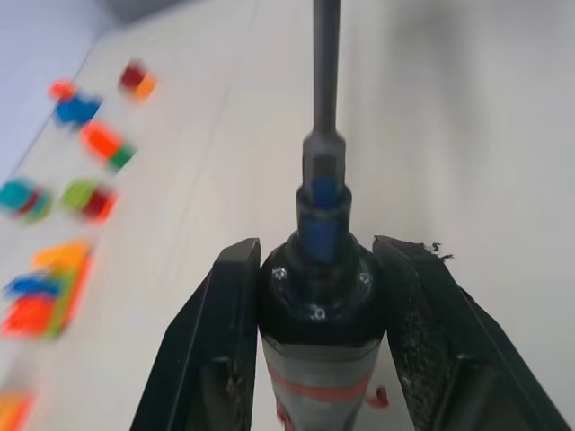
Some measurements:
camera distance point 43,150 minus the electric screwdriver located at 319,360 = 19.4 inches
